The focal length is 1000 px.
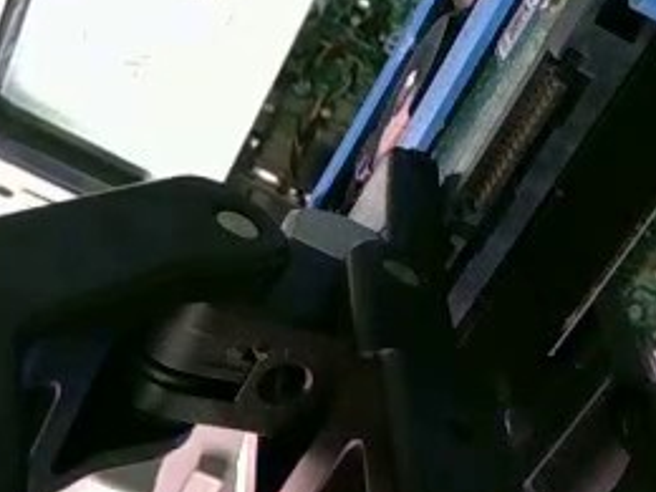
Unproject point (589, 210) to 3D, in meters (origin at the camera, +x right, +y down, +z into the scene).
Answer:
(0.034, -0.004, 0.127)

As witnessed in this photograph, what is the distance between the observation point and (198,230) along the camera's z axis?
11.1cm

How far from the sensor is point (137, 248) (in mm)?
104

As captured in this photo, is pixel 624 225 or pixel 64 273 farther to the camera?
pixel 624 225

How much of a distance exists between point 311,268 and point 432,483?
0.04 meters

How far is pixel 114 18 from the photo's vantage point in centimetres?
31.5

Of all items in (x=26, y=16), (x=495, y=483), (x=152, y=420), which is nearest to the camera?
(x=495, y=483)

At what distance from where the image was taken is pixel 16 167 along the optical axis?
32.8 cm

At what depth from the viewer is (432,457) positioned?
85 millimetres

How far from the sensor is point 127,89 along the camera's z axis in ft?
1.07

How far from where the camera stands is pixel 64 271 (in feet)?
0.31

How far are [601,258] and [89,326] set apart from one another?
0.226 feet

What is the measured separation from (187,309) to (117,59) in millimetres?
230

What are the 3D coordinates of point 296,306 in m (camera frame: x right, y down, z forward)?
(-0.003, 0.007, 0.115)

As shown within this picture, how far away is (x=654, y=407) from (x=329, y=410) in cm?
4.1

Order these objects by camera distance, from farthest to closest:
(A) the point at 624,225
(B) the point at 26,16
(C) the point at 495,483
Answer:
(B) the point at 26,16 > (A) the point at 624,225 > (C) the point at 495,483

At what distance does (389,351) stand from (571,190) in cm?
4.0

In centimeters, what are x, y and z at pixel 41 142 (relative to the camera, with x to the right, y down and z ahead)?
(-9.2, -3.3, 33.4)

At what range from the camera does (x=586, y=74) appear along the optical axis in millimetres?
123

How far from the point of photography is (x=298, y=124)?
0.47 meters

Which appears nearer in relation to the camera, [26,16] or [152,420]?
[152,420]
